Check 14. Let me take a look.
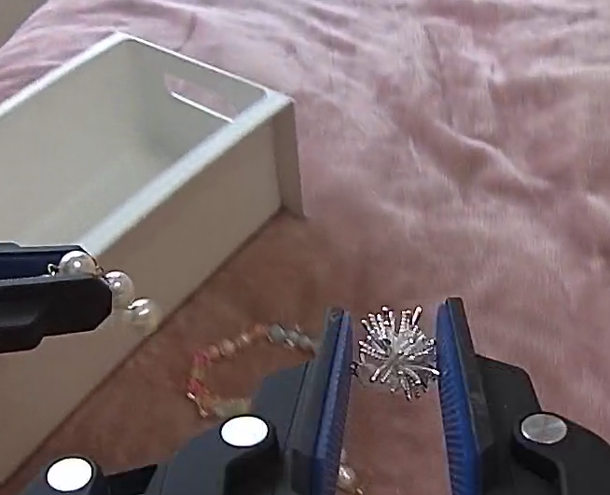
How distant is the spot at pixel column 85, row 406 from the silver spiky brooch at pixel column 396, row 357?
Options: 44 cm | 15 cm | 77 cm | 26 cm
26 cm
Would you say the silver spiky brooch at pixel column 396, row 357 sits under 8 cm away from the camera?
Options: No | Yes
No
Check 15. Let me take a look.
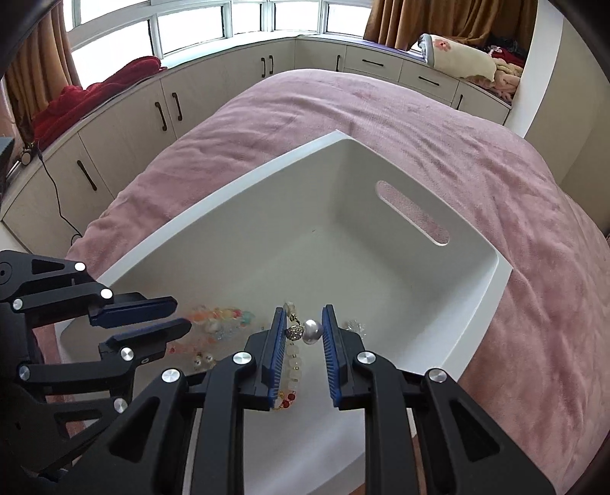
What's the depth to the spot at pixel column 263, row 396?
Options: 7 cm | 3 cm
7 cm
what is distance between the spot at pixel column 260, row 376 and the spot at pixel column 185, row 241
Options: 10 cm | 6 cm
10 cm
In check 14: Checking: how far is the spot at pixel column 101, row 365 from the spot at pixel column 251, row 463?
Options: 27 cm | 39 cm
27 cm
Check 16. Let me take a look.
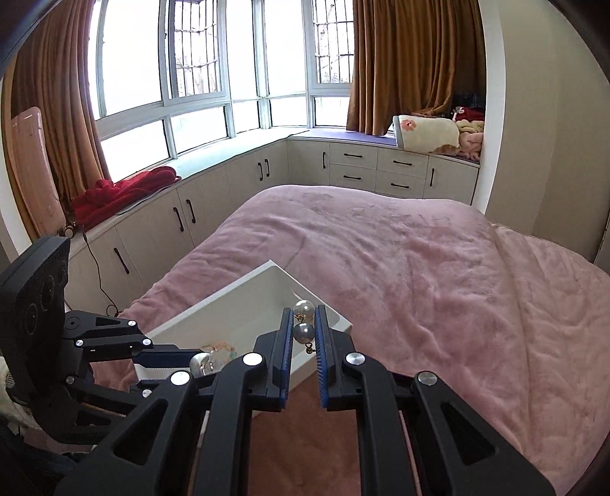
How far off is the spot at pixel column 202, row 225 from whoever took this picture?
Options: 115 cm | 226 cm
115 cm
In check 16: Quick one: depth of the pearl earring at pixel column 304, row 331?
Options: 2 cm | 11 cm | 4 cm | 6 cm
11 cm
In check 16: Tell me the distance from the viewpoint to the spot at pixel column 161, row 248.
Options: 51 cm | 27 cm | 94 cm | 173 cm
94 cm
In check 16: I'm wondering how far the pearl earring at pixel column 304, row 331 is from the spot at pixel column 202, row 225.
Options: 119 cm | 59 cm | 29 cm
119 cm
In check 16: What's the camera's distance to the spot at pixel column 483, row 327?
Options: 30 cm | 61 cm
30 cm
